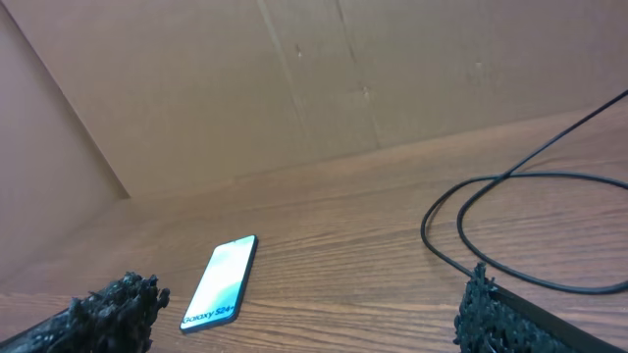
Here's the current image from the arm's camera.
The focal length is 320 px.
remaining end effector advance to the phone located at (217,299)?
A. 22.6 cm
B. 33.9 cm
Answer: A
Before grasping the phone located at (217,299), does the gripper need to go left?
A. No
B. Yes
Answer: B
